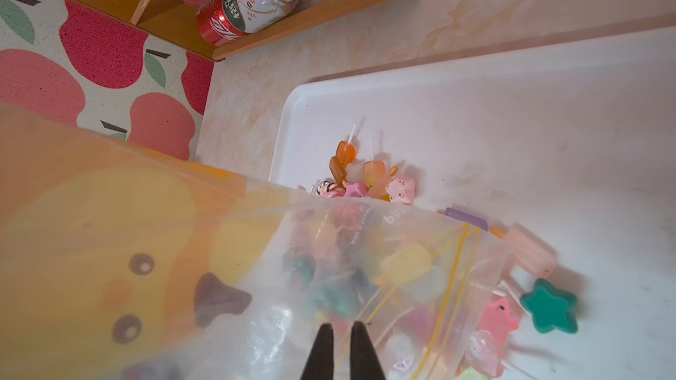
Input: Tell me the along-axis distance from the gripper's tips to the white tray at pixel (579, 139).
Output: 79 mm.
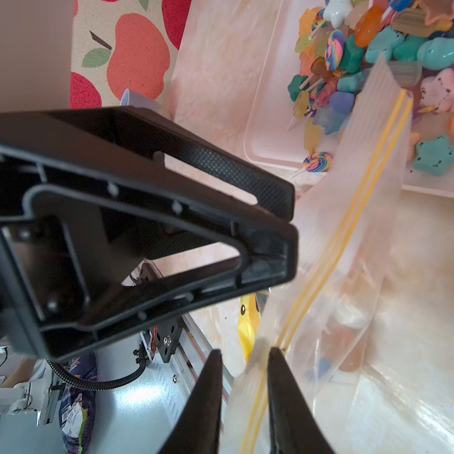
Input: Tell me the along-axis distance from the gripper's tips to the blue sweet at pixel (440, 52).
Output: 114 mm.
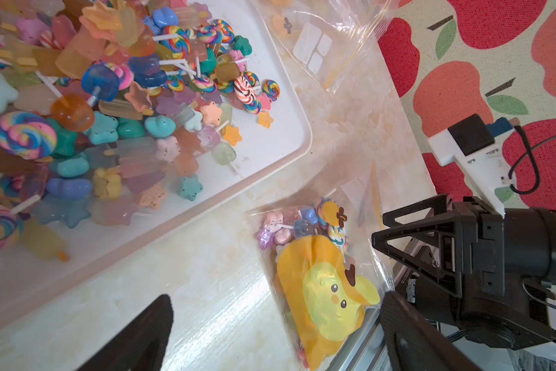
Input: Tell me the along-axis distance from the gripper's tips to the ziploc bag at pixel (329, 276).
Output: 95 mm.
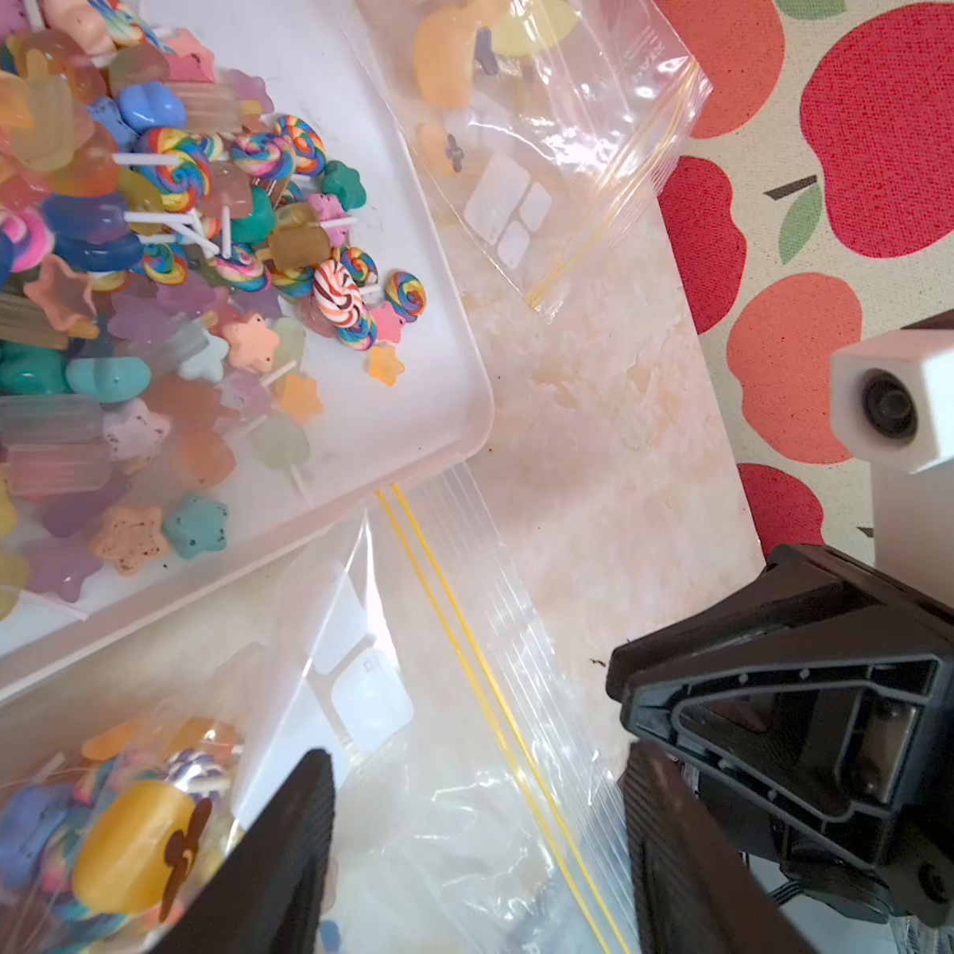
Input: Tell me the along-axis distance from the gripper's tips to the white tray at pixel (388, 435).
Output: 191 mm.
